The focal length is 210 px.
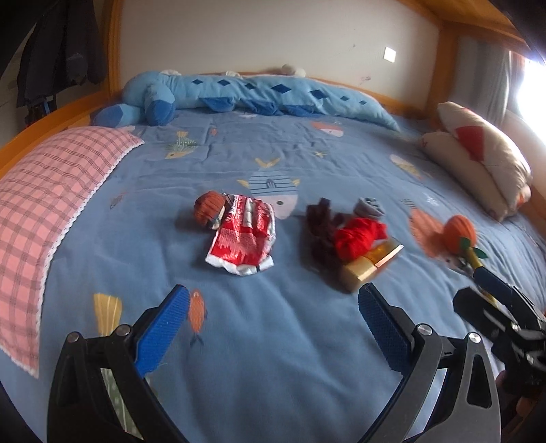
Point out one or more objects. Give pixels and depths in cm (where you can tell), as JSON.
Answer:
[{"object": "long yellow stem", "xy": [473, 260]}, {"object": "blue plush toy", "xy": [259, 92], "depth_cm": 77.3}, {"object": "red cloth", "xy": [358, 237], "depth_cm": 25.7}, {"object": "pink checked pillow", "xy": [44, 204]}, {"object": "gold cap", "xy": [370, 264], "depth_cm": 23.5}, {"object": "dark brown cloth", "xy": [319, 225], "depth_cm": 28.8}]

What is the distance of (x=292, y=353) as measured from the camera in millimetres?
176

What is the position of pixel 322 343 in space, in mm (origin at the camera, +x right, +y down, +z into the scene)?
(49, 117, 185)

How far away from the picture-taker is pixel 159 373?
141 mm

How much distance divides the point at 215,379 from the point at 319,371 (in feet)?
0.32

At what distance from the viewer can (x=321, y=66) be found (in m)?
0.86

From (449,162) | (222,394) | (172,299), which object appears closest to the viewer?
(172,299)

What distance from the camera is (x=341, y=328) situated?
0.647 ft

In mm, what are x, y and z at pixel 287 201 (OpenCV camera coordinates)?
(22, -45, 356)

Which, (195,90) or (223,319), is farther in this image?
(195,90)

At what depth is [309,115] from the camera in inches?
32.95

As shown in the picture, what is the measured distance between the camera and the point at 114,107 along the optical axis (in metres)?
0.56

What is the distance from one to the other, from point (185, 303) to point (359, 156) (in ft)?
2.02

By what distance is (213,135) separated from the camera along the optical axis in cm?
60.9

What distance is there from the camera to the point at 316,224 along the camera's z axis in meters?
0.29

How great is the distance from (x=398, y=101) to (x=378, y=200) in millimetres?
1159

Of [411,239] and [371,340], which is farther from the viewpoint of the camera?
[411,239]

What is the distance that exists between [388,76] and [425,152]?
2.037 ft
